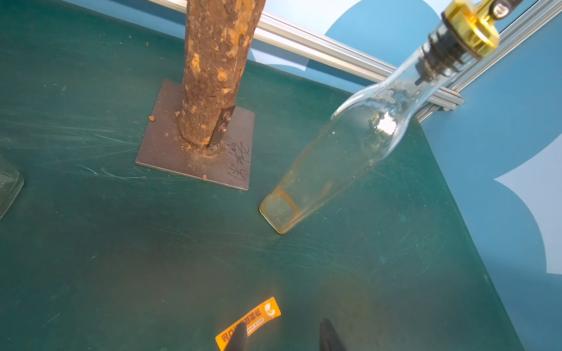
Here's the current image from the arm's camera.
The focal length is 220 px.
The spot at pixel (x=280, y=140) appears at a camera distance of 0.386 m.
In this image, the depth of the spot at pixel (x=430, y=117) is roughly 0.670 m.
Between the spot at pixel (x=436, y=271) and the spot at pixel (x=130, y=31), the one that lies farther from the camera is the spot at pixel (x=436, y=271).
